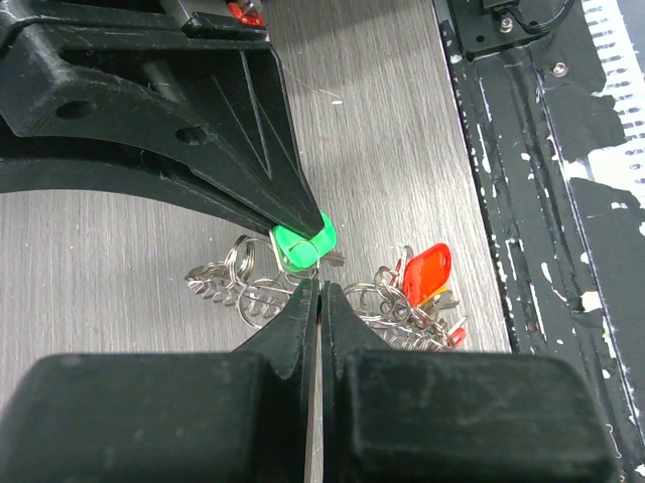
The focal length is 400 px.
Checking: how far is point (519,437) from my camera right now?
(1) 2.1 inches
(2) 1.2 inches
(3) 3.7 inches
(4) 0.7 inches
2
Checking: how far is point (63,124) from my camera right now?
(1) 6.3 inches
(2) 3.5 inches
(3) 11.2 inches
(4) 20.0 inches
2
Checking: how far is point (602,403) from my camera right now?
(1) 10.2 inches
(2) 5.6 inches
1
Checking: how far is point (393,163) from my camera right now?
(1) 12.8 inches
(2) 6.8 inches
1
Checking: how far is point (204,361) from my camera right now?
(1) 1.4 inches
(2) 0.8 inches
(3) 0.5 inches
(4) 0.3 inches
1
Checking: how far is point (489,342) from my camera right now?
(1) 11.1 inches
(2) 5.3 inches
1
